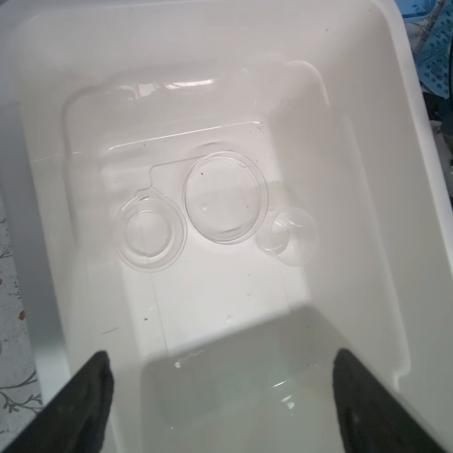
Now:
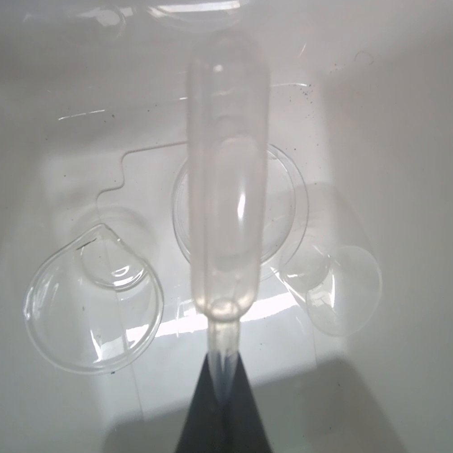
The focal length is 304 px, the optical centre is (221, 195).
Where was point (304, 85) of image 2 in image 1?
[258, 123]
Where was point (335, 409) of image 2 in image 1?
[308, 347]
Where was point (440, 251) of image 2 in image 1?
[335, 192]
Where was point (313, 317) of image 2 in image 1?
[282, 273]
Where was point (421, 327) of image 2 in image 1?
[338, 245]
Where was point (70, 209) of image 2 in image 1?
[118, 203]
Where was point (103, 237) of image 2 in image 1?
[139, 220]
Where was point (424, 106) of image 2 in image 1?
[313, 119]
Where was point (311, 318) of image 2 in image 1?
[281, 275]
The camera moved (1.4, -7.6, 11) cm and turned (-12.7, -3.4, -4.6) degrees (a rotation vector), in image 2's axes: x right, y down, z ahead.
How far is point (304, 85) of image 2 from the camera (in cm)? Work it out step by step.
Same point in image 1: (258, 123)
Lens distortion: small, but non-square pixels can throw off triangulation
Depth: about 21.1 cm
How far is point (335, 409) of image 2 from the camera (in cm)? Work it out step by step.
Same point in image 1: (308, 347)
Lens distortion: small, but non-square pixels can throw off triangulation
Depth: about 25.2 cm
